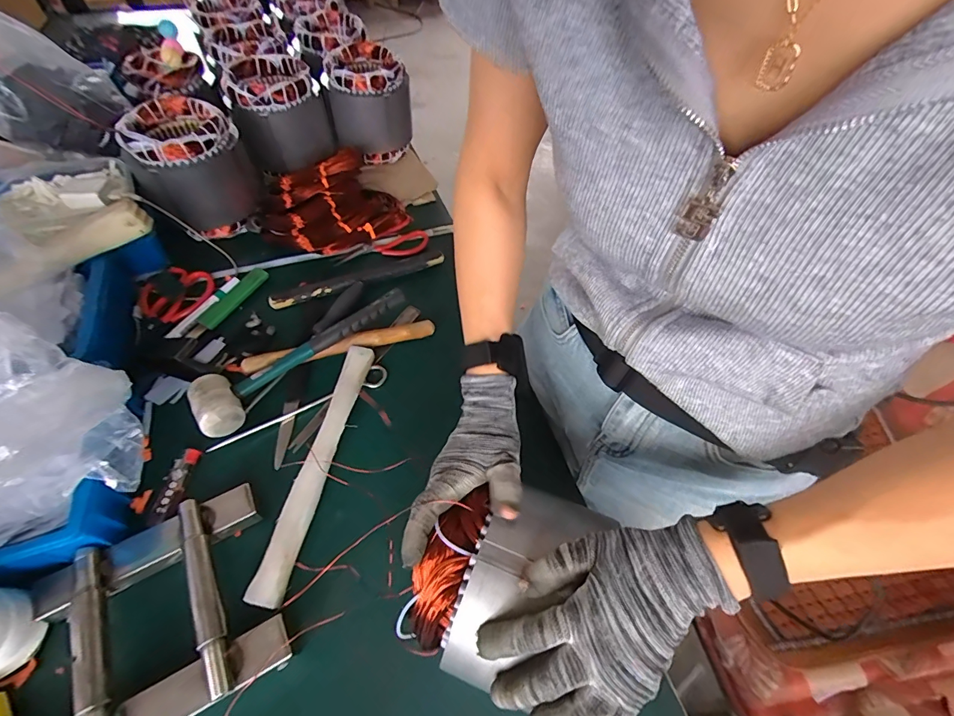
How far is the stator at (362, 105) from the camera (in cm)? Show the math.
Opposite edges: (366, 40), (366, 157)
Actual size ≈ 22.4 cm
Size in the image = 157 − 40 = 117 px
Focal length ≈ 420 px
Distance from the camera = focal length × actual size ÷ size in the image = 420 × 22.4 ÷ 117 = 80.4 cm
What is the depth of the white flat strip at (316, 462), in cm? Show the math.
Opposite edges: (364, 347), (260, 608)
Actual size ≈ 32.2 cm
Size in the image = √((364 − 260)² + (608 − 347)²) = 281 px
Distance from the camera = focal length × actual size ÷ size in the image = 420 × 32.2 ÷ 281 = 48.1 cm
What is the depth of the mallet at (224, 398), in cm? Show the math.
Opposite edges: (188, 398), (405, 300)
Actual size ≈ 31.3 cm
Size in the image = √((405 − 188)² + (398 − 300)²) = 238 px
Distance from the camera = focal length × actual size ÷ size in the image = 420 × 31.3 ÷ 238 = 55.2 cm
